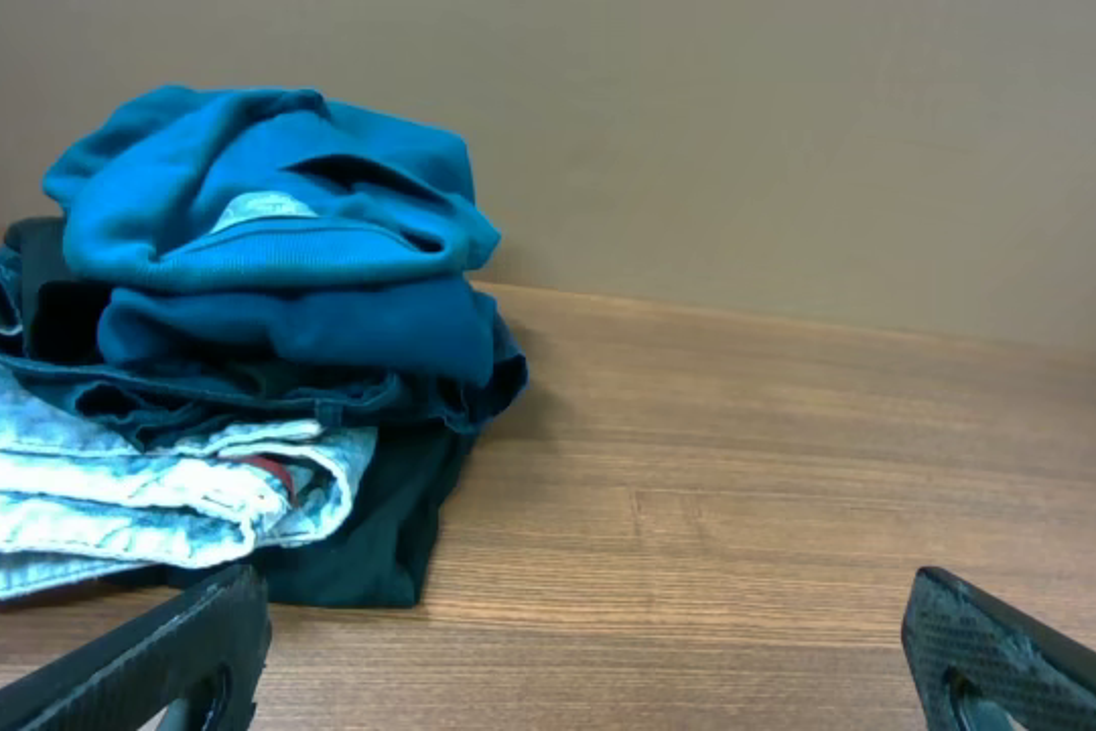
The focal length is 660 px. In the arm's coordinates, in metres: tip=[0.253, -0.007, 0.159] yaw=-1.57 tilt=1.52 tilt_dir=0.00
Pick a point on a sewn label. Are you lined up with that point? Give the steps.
Sewn label: pixel (268, 204)
Spot straight below the gripper: below the picture
Gap right in the picture ≈ -0.139 m
Gap up in the picture ≈ 0.215 m
Picture right, in the arm's axes = (cos(yaw), sin(yaw)) = (cos(-1.57), sin(-1.57)) = (0.001, -1.000)
Picture up, in the arm's axes = (-sin(yaw), cos(yaw)) = (1.000, 0.001)
Move = gap right × picture right + gap up × picture up = -0.139 × (0.001, -1.000) + 0.215 × (1.000, 0.001) = (0.215, 0.139) m
Target = tip + move = (0.253, -0.007) + (0.215, 0.139) = (0.468, 0.132) m
Length of the move = √(0.215² + 0.139²) = 0.256 m
Lined up (within 0.02 m)? 0.256 ≥ 0.02, so no
